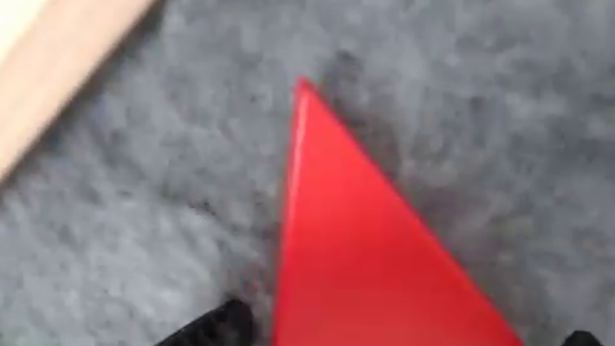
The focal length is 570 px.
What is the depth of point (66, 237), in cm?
10.9
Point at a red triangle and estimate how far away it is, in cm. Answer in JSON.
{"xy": [372, 306], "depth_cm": 10.7}
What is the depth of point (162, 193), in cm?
10.5
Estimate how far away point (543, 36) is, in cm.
8.9
